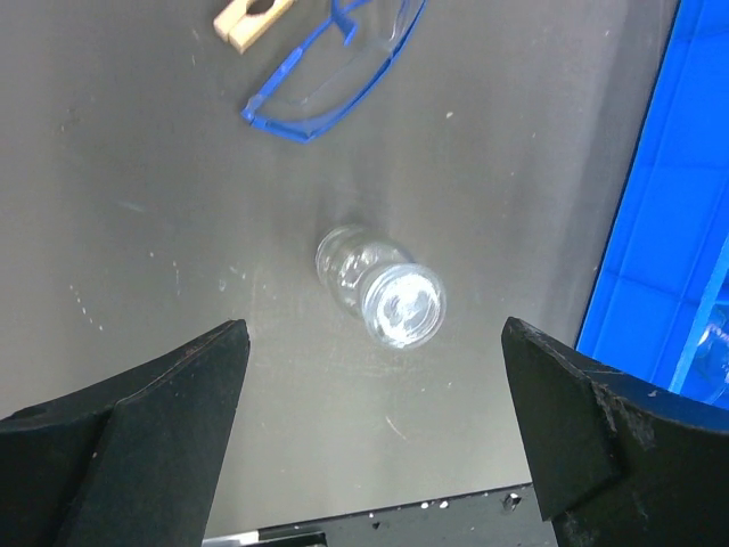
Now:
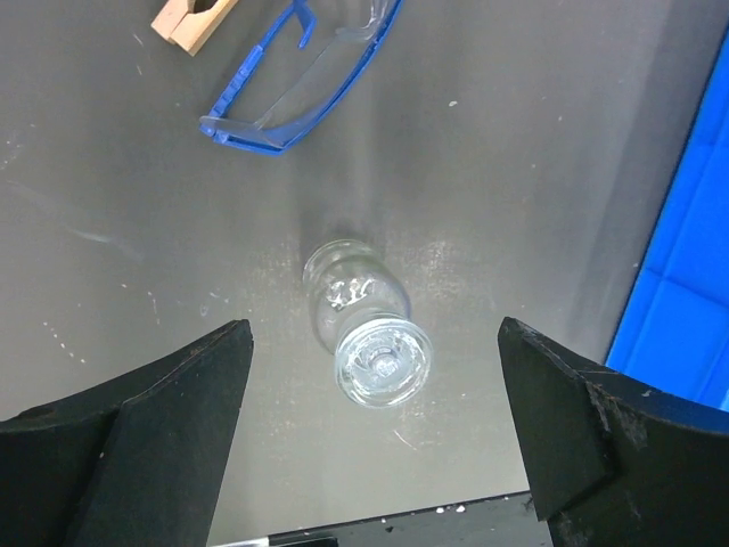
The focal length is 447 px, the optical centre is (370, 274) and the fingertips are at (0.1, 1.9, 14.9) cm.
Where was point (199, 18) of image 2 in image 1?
[255, 20]
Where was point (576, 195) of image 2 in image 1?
[547, 202]
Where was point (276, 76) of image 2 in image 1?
[310, 76]
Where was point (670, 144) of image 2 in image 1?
[619, 165]
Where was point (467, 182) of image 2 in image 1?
[459, 184]
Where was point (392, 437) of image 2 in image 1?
[384, 424]
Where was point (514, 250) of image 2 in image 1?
[496, 248]
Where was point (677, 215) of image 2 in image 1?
[627, 224]
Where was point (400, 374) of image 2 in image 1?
[419, 316]
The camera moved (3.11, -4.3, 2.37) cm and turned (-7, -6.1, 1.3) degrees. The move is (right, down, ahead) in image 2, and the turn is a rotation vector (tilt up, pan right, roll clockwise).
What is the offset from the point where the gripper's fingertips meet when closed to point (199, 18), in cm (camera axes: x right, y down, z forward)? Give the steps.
In image 1: (255, 20)
Lens distortion: small
Without the rotation = (255, 20) rotated by (7, 6.1, -1.3) degrees = (291, -48)
Parallax in x = 291 - 199 = 92 px
Pixels from centre = 291 - 370 = -79 px
Depth = (focal length × move right - pixels from centre × move ahead) / parallax = (447 × 3.11 - (-79) × 2.37) / 92 = (1390.17 - (-187.23)) / 92 = 1577.4 / 92 = 17.1 cm
Right of the camera ≈ -6.7 cm
Down from the camera ≈ -9.9 cm
Offset = (right, down, depth) - fingertips = (-6.7, -9.9, 17.1) - (0.1, 1.9, 14.9) = (-6.8, -11.8, 2.2) cm
Is that point where the fingertips would close? no
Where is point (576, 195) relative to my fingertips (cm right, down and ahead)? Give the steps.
In image 1: (547, 202)
Lens distortion: small
Without the rotation = (547, 202) rotated by (7, 6.1, -1.3) degrees = (609, 134)
Parallax in y = 134 - 195 = -61 px
Pixels from centre = 134 - 274 = -140 px
Depth = (focal length × move down - pixels from centre × move ahead) / parallax = (447 × (-4.3) - (-140) × 2.37) / (-61) = (-1922.1 - (-331.8)) / (-61) = -1590.3 / (-61) = 26.1 cm
Right of the camera ≈ 12.2 cm
Down from the camera ≈ -4.6 cm
Offset = (right, down, depth) - fingertips = (12.2, -4.6, 26.1) - (0.1, 1.9, 14.9) = (12.1, -6.5, 11.2) cm
Is that point where the fingertips would close? no
